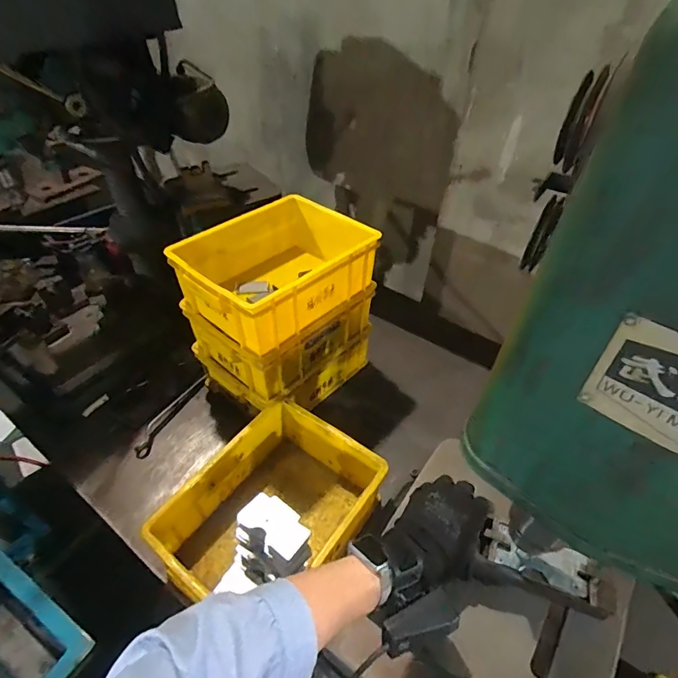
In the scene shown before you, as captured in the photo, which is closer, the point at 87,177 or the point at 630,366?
the point at 630,366

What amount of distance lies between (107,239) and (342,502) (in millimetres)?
901

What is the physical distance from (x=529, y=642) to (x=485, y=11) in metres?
1.06

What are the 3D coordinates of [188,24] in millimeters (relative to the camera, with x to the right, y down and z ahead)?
(-493, -1030, 1399)

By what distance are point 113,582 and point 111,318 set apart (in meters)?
1.01

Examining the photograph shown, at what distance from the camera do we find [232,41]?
57.70 inches

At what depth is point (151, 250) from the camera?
1090mm

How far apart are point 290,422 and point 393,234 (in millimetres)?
888

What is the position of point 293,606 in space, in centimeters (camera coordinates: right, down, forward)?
(-3.7, 22.0, 35.0)

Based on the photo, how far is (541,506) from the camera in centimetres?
24.3

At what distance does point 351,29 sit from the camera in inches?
47.48

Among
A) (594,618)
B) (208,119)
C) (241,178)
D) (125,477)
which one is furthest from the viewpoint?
(241,178)

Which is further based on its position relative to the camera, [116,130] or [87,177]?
[87,177]

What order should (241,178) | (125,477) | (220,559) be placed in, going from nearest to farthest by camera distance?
(220,559) < (125,477) < (241,178)

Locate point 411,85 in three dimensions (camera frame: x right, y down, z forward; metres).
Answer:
(0.188, -0.658, 1.110)

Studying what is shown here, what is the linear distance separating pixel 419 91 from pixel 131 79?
2.221ft

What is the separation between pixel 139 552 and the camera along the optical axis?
760 mm

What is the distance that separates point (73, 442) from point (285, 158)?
1.17 meters

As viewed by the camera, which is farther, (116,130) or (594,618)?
(116,130)

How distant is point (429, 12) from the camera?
1.09 meters

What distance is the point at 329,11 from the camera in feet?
3.96

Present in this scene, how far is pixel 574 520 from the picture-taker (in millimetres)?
228

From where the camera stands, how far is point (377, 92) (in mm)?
1195
